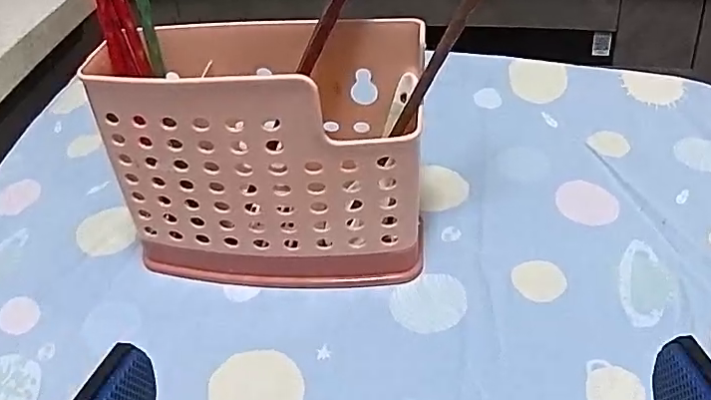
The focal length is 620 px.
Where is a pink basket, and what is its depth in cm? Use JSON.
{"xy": [254, 176], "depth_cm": 32.3}
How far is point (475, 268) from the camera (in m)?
0.380
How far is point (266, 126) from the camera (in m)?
0.306
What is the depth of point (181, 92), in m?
0.290
